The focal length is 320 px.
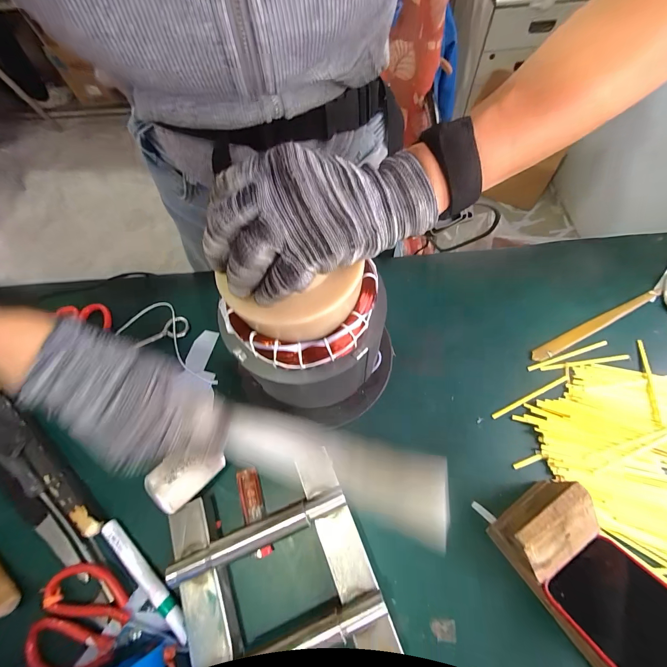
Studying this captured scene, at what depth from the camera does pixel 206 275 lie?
0.507 m

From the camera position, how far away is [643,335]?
40.2 centimetres

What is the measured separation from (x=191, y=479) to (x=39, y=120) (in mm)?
2668

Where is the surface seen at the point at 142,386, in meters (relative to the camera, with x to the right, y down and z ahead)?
(-0.128, 0.035, 0.211)

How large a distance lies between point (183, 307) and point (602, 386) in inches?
21.91

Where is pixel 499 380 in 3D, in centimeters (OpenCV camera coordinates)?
(20.6, 5.8, 39.4)

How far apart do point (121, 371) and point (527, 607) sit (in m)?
0.409

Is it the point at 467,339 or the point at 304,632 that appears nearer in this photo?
the point at 304,632

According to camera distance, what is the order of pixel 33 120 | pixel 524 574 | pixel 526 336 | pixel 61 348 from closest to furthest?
pixel 61 348, pixel 524 574, pixel 526 336, pixel 33 120

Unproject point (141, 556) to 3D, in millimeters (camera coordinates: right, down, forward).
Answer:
(-197, 228, 324)

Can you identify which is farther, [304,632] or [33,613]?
[33,613]

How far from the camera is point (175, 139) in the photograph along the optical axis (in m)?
0.319

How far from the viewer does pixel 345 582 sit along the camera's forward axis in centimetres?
29.4

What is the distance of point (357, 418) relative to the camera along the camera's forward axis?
37.5 centimetres

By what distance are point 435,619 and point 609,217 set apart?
1.524 meters

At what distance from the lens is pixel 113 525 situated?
334 millimetres

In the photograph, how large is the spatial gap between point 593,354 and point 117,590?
597 millimetres

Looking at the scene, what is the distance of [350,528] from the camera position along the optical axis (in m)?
0.312

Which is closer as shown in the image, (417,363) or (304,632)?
(304,632)

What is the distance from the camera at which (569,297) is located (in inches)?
17.25

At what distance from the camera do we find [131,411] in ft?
0.667

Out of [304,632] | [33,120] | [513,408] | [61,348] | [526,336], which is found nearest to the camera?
[61,348]

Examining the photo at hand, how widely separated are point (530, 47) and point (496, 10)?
184 millimetres
